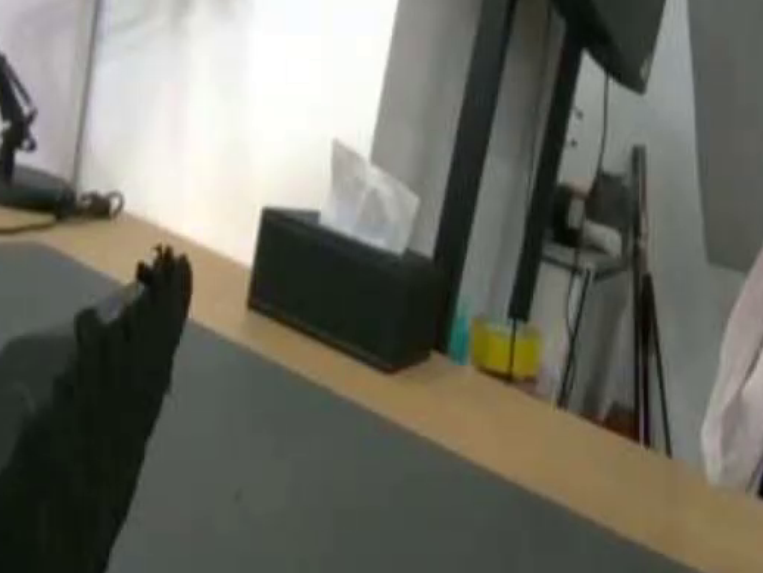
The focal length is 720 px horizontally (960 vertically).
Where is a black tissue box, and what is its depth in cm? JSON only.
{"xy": [366, 299], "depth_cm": 80.4}
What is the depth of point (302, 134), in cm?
102.8
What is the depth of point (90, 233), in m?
0.961
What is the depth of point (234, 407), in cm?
58.0
